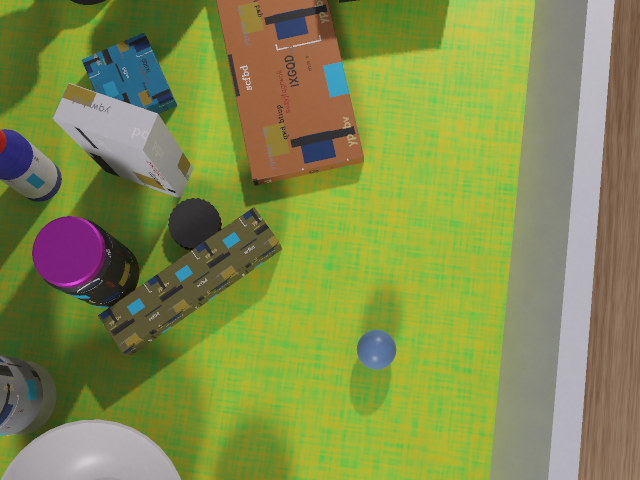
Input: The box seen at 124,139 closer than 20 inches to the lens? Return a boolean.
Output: false
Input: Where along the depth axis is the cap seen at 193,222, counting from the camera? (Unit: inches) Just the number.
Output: 37.0
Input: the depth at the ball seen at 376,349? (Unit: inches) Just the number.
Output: 34.6
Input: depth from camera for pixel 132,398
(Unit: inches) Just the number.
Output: 36.2
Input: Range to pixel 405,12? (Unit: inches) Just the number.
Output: 39.1
